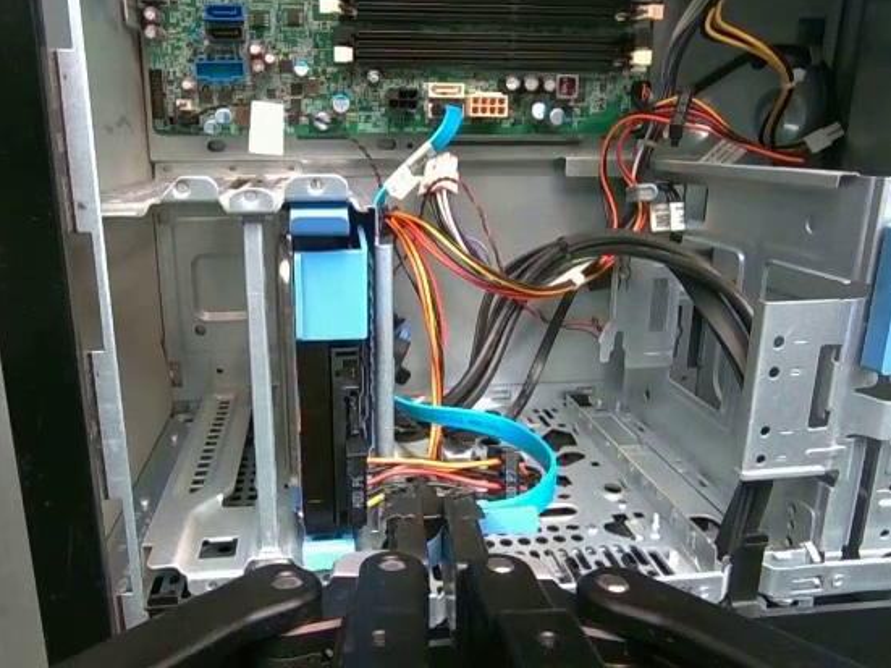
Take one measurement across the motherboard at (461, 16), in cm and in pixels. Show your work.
Actual span ≈ 23.4 cm
Edges: (139, 16), (650, 16)
Apparent span = 650 - 139 = 511 px
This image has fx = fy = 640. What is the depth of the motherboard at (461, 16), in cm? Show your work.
Depth = focal length × actual span / apparent span = 640 × 23.4 / 511 = 29.3 cm
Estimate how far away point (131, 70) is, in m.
0.284
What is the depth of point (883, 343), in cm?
19.2
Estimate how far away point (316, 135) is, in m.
0.314
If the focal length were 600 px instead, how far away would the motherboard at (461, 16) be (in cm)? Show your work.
Depth = focal length × actual span / apparent span = 600 × 23.4 / 511 = 27.5 cm
